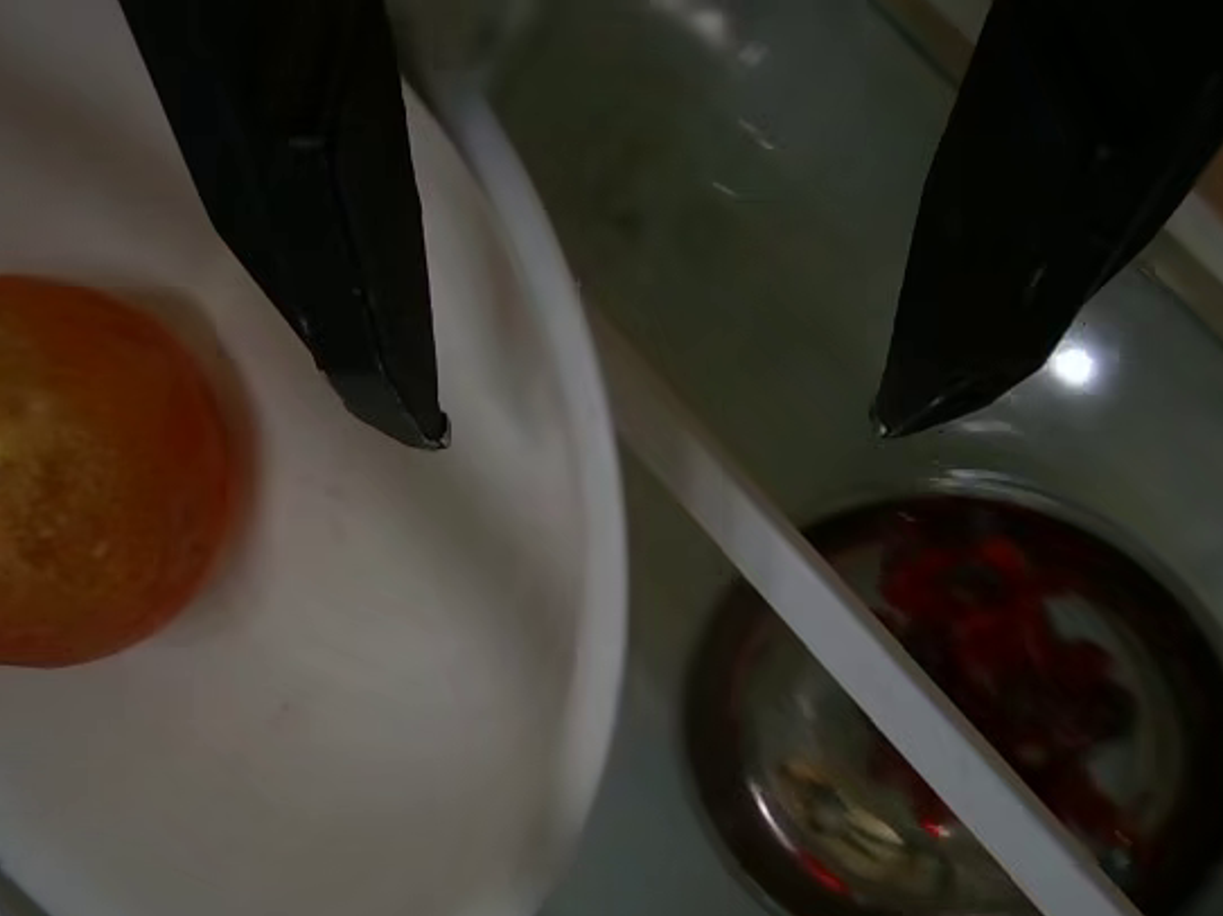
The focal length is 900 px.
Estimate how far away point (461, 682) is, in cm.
14.9
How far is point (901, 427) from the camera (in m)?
0.100
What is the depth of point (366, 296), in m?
0.077
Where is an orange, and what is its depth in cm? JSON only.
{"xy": [25, 472], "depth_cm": 13.3}
